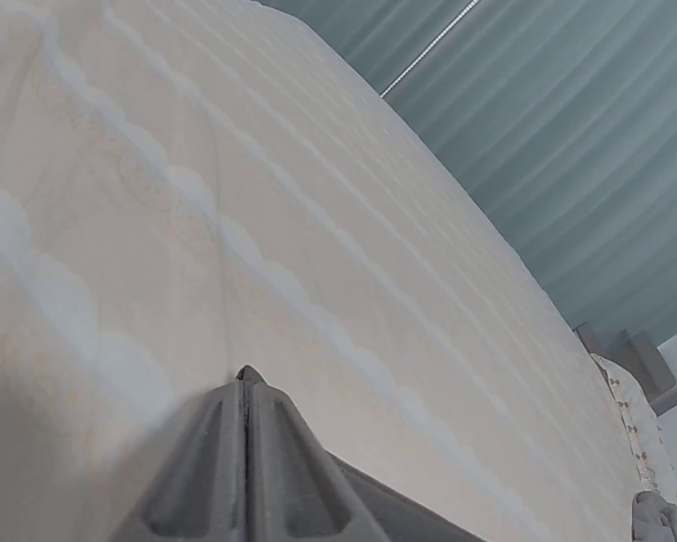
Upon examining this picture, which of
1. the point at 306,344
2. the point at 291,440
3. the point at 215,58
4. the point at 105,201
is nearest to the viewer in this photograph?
the point at 291,440

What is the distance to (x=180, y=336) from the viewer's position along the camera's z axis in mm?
106

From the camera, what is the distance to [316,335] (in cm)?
15.8

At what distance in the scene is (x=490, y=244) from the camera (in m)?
0.77

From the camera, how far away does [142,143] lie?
0.444 ft

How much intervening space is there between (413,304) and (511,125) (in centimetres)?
122.4

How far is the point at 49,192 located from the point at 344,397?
132 millimetres

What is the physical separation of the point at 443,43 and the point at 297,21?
0.56 m

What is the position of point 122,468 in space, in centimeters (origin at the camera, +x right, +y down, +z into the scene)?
(-4.7, 4.9, 7.3)

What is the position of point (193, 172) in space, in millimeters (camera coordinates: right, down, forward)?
(-64, -43, 153)

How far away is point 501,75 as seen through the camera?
1143 millimetres

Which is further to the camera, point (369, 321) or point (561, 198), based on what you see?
point (561, 198)

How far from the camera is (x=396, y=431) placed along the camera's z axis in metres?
0.17

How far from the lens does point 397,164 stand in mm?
517

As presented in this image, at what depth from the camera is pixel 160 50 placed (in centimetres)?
19.4

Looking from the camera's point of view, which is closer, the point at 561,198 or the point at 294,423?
the point at 294,423

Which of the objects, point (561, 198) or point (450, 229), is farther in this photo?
point (561, 198)

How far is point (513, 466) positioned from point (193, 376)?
0.24 meters

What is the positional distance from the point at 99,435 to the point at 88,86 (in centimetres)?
14.4

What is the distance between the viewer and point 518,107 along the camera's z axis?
1.18m

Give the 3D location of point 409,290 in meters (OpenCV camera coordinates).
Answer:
(0.050, 0.014, 0.269)

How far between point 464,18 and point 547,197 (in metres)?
0.70

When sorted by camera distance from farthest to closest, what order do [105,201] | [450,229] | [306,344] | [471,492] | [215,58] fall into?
[450,229], [215,58], [471,492], [306,344], [105,201]
